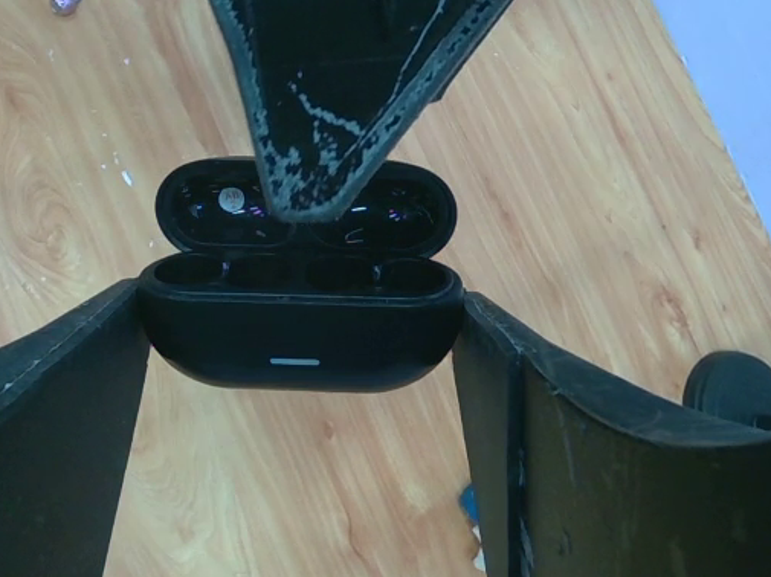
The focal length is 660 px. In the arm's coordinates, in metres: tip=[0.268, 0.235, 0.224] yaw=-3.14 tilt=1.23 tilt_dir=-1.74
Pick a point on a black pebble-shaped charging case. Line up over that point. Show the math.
Black pebble-shaped charging case: at (286, 306)
Where the gripper would land: (300, 301)
Error right in the picture ≈ -0.011 m
Error up in the picture ≈ -0.005 m
Picture right, in the arm's axes = (cos(yaw), sin(yaw)) = (cos(-3.14), sin(-3.14)) = (-1.000, -0.002)
Picture up, in the arm's axes = (-sin(yaw), cos(yaw)) = (0.002, -1.000)
Move = error right × picture right + error up × picture up = -0.011 × (-1.000, -0.002) + (-0.005) × (0.002, -1.000) = (0.011, 0.005) m
Target = tip + move = (0.268, 0.235) + (0.011, 0.005) = (0.279, 0.240) m
Length of the move = √(0.011² + 0.005²) = 0.012 m
Already lined up (within 0.02 m)? 0.012 < 0.02, so yes
